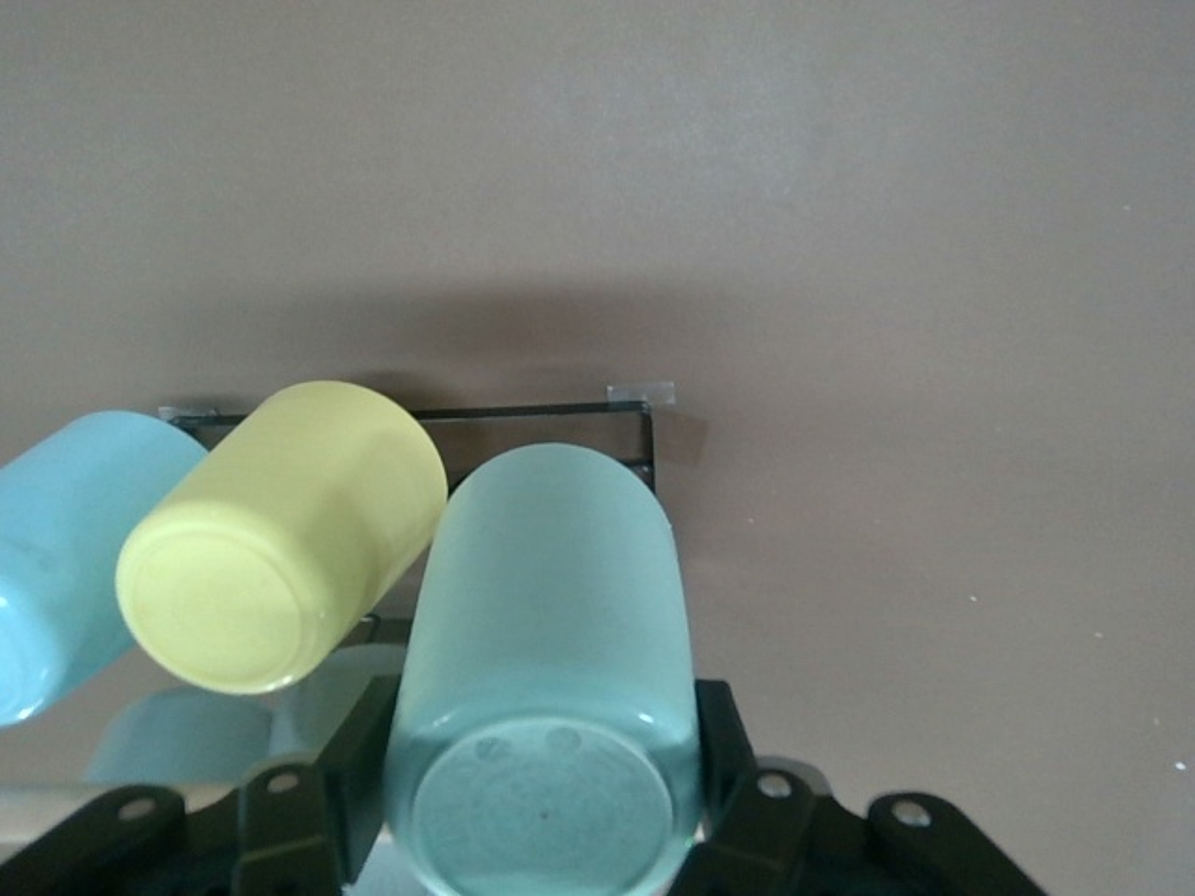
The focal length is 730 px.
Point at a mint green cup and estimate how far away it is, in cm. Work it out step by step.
Location: (542, 633)
Endpoints: (404, 670), (691, 670)
Apparent span = 691 - 404 = 287 px
Real span ≈ 5.5 cm
Depth = focal length · real span / apparent span = 730 · 5.5 / 287 = 14.0 cm
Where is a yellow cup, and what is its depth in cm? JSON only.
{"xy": [282, 542], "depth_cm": 17.7}
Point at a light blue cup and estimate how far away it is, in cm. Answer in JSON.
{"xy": [66, 542], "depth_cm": 19.6}
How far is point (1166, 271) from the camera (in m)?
0.304
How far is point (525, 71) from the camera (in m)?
0.285
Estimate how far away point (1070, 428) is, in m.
0.328
